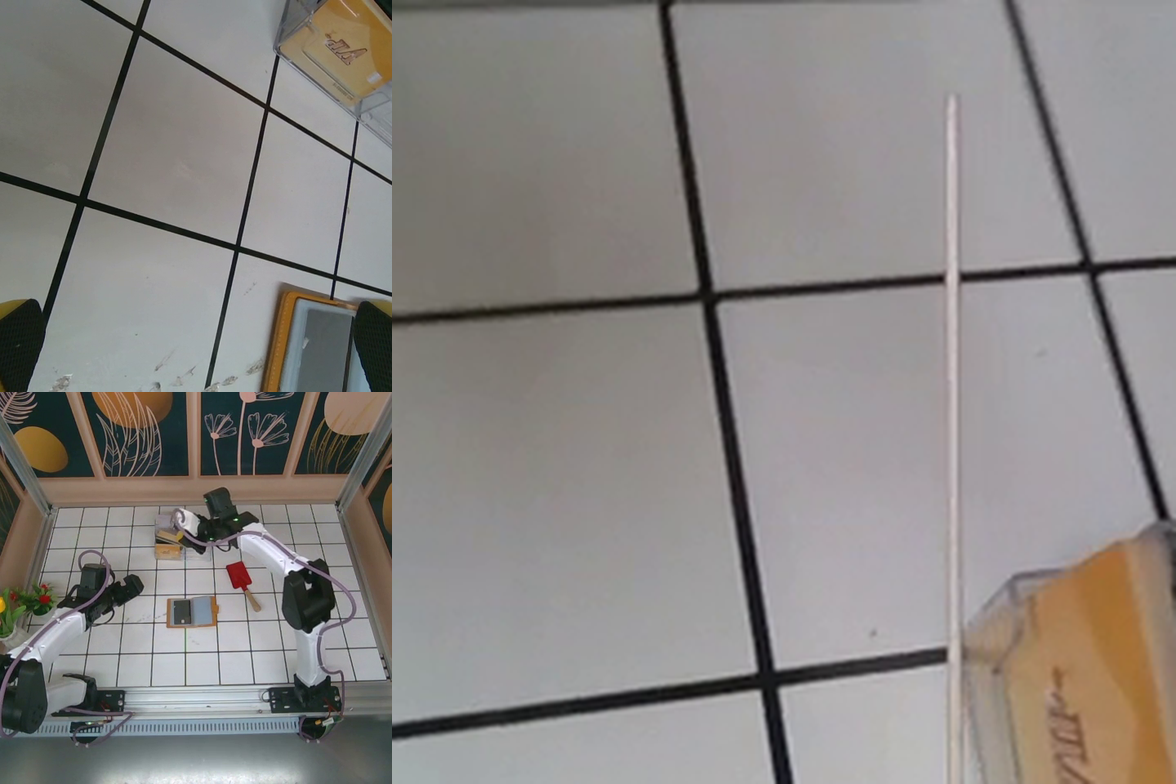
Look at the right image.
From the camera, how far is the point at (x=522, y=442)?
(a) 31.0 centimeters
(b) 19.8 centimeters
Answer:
(a)
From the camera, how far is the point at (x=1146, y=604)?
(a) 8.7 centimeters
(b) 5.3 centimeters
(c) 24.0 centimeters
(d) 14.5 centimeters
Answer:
(c)
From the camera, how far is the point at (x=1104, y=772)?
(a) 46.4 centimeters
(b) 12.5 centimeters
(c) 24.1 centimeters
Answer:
(c)
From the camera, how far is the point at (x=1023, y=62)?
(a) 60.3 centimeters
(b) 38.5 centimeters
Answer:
(b)
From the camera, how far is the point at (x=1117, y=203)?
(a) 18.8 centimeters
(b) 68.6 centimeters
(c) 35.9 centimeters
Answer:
(c)
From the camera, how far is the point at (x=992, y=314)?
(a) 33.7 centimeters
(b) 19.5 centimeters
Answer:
(a)
